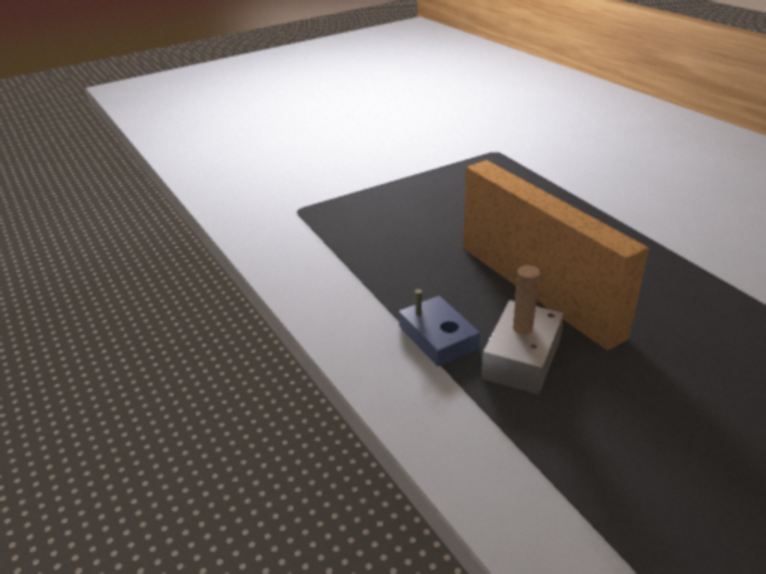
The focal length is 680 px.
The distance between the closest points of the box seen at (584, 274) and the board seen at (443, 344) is 8.9 cm.
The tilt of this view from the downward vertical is 54°.
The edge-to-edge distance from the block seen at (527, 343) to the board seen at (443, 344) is 1.4 cm.
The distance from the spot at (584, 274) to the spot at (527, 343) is 8.5 cm.
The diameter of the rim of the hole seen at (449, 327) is 1.8 cm.
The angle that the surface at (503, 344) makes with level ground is 0°.
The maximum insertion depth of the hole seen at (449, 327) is 1.2 cm.
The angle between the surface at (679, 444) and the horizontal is 0°.
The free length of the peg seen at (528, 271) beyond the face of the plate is 6.1 cm.
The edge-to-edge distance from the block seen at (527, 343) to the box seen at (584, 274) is 2.3 cm.
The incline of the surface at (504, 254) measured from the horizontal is 90°.
